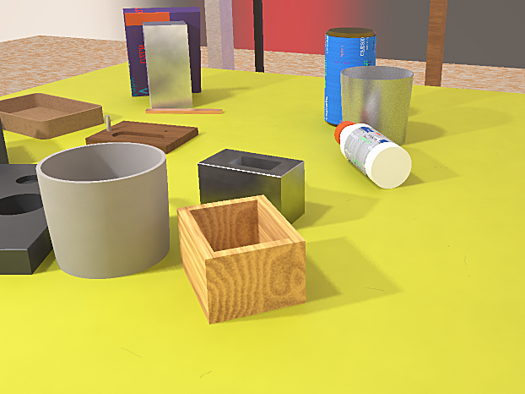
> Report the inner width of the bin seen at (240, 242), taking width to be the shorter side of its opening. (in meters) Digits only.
0.05
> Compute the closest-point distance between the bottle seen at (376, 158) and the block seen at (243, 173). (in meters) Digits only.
0.08
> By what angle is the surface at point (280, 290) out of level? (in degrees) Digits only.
90
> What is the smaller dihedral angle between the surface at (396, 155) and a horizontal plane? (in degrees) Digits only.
90
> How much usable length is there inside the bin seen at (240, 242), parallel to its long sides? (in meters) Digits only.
0.07
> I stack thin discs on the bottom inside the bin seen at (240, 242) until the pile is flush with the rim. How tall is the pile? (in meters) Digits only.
0.04
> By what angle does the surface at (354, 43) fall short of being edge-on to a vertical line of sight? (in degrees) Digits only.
0
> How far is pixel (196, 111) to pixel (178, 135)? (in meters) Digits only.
0.14
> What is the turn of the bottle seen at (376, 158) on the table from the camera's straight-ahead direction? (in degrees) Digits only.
13
